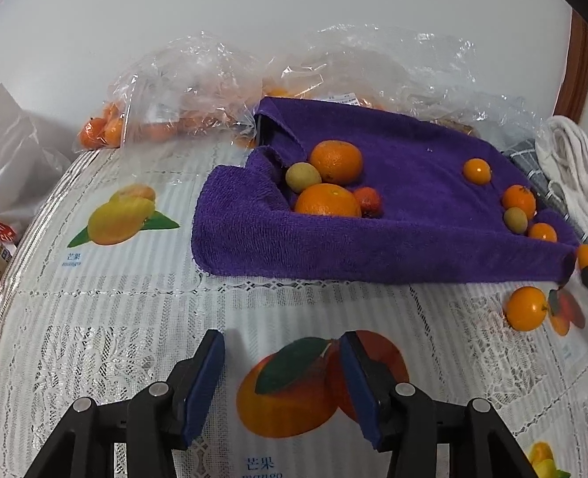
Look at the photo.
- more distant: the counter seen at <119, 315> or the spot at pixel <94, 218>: spot at pixel <94, 218>
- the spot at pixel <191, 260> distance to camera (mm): 150
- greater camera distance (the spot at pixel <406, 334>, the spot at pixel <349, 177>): spot at pixel <349, 177>
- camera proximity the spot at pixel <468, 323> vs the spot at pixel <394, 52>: spot at pixel <468, 323>
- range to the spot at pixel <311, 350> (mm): 119
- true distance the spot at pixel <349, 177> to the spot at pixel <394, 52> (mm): 262
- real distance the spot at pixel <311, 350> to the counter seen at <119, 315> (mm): 102
